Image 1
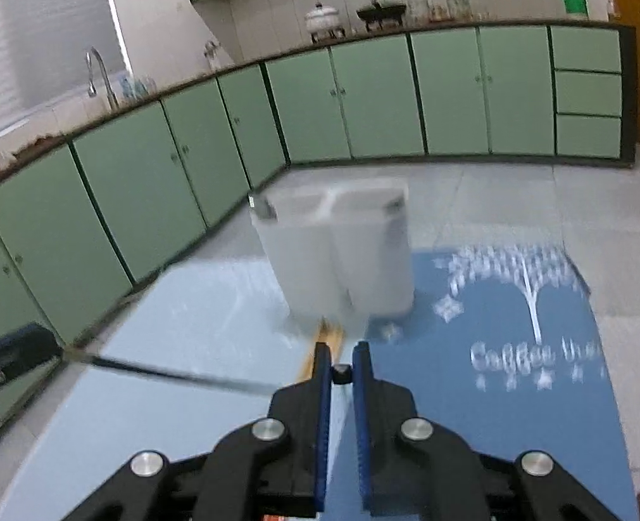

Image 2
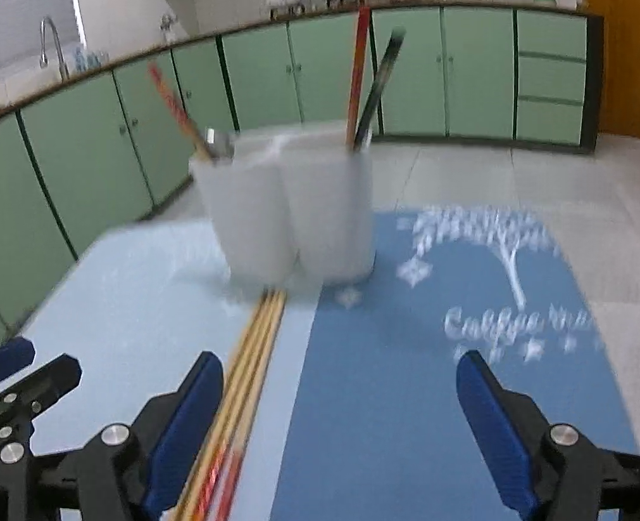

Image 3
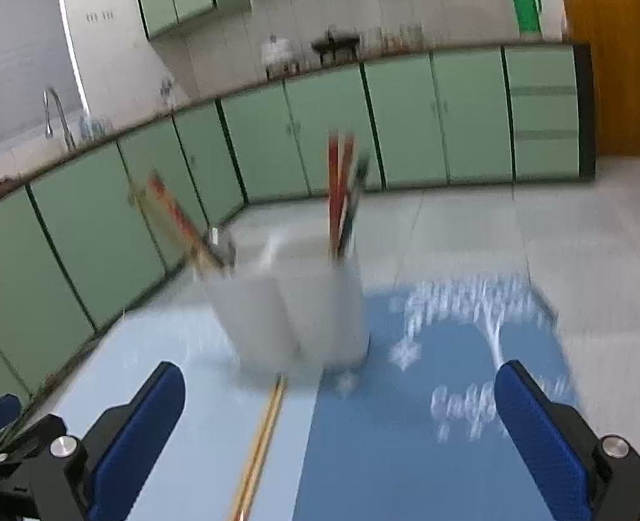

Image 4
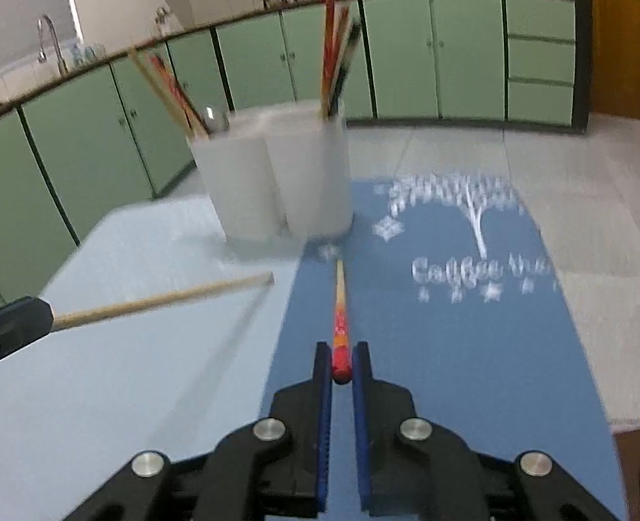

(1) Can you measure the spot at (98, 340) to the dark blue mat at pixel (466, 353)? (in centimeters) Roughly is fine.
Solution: 33 cm
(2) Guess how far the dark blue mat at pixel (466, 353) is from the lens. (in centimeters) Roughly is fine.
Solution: Roughly 25 cm from the viewpoint.
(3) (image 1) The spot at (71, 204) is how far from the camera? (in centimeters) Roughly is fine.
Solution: Around 129 cm.
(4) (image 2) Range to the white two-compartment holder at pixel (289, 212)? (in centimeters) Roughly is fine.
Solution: Around 32 cm.
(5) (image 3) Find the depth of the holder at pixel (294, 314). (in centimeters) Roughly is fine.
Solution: Around 35 cm.
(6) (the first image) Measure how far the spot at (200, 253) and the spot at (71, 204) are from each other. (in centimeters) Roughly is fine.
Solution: Around 69 cm.
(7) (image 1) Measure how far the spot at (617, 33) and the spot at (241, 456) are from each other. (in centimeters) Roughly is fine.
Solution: It comes to 212 cm.
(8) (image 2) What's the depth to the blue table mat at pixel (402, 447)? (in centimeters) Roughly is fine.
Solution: Looks like 21 cm.
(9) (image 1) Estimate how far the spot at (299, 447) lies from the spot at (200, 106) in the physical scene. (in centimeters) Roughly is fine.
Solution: I get 200 cm.
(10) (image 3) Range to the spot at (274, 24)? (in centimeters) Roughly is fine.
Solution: 235 cm.
